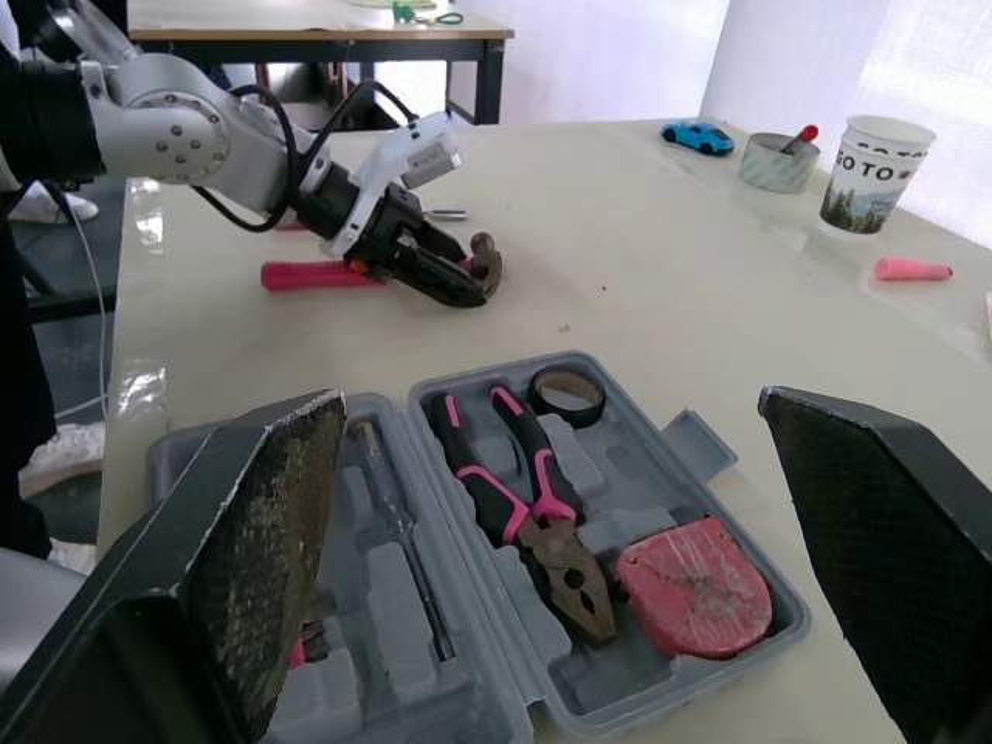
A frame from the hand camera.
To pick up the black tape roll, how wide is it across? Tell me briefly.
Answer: About 0.041 metres, judging by the image.
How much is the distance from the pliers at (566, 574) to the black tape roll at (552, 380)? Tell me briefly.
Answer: About 0.124 metres apart.
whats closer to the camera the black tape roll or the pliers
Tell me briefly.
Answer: It looks like the pliers is nearer.
